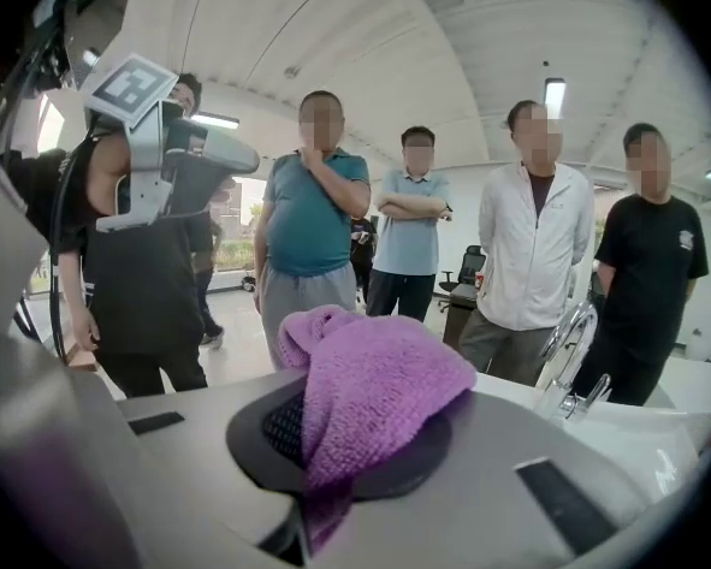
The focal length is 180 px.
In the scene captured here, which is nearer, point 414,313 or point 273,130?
point 414,313

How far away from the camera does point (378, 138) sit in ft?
7.751

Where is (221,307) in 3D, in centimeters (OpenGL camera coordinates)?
(-202.4, -37.1, -236.6)

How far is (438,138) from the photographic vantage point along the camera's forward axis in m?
2.159

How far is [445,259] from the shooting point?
10.978 feet

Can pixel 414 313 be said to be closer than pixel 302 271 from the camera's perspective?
No

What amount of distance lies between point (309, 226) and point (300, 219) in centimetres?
4.2

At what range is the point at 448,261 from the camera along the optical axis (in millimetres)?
3323

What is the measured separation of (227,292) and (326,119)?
135.21 inches

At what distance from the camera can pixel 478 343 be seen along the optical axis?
0.721 m

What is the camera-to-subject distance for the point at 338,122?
0.554 metres

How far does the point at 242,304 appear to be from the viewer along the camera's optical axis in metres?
2.526

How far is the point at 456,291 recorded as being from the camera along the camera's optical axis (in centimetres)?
125.7

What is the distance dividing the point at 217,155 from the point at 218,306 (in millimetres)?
3038

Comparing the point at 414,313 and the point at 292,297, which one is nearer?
the point at 292,297

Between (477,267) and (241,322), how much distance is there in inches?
137.61

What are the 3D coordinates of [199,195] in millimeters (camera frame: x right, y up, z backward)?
(-174, 98, -148)

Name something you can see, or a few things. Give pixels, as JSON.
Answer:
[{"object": "purple cloth", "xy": [371, 383]}]
